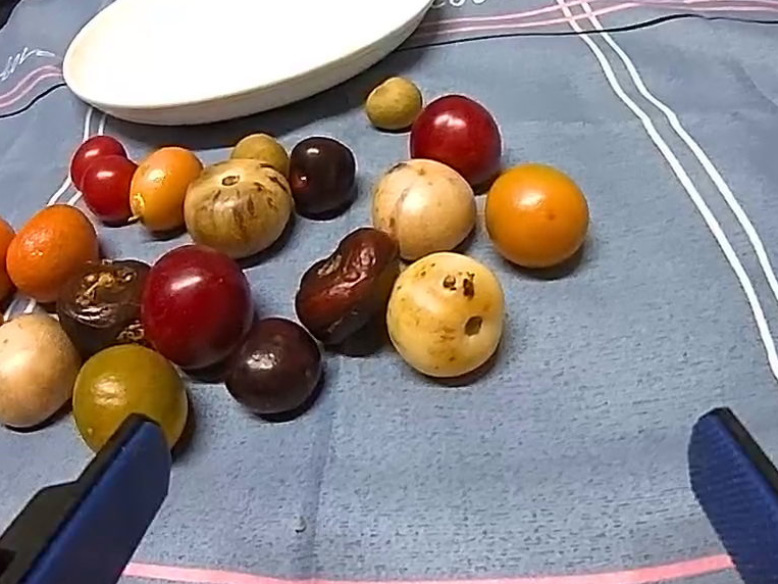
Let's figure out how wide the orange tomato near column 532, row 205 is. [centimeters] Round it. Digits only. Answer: 4
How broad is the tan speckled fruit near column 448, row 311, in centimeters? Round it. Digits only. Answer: 4
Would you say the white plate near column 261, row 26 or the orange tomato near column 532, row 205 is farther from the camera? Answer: white plate
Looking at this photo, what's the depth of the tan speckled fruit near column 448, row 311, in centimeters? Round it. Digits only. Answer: 18
